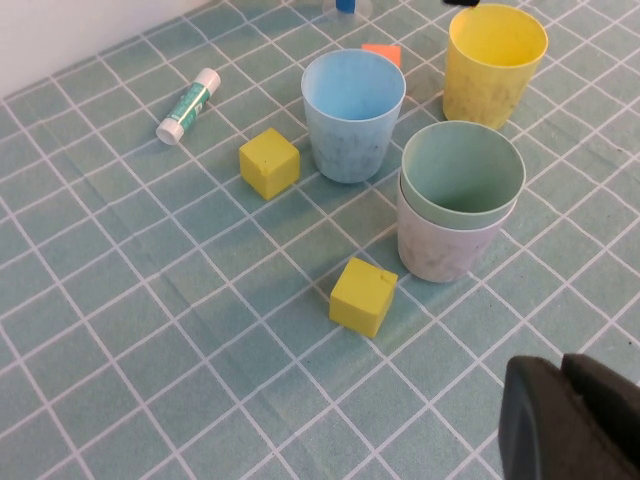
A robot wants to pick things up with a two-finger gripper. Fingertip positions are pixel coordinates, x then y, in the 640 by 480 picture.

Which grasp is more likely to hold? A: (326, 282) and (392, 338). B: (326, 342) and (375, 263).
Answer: A

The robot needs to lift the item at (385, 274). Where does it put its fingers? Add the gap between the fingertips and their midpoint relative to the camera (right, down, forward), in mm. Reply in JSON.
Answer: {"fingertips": [[336, 257], [380, 363]], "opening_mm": 89, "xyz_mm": [25, 43, 429]}

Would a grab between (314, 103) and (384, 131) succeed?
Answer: No

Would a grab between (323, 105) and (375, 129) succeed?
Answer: No

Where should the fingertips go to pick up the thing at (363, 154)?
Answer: [[293, 109], [410, 116]]

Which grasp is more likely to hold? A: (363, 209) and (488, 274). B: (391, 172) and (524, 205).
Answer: B

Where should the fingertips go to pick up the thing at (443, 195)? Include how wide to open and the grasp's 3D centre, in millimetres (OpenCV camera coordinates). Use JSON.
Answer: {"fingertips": [[388, 177], [523, 213]], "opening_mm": 90, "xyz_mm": [87, -34, 400]}

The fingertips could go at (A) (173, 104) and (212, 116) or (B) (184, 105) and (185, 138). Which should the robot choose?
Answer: A

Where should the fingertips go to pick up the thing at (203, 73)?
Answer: [[167, 105], [218, 116]]

